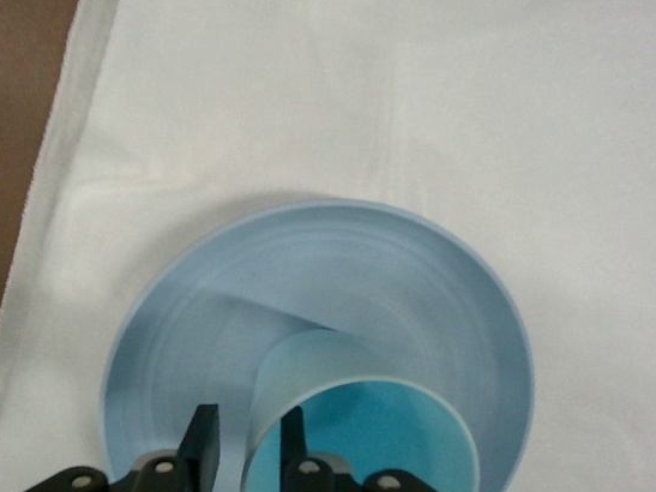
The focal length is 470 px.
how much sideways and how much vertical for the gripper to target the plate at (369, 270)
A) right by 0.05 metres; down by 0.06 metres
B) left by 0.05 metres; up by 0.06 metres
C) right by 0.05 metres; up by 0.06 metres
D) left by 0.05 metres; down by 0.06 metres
C
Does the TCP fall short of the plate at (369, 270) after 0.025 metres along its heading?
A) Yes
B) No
A
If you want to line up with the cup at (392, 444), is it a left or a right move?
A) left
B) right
B
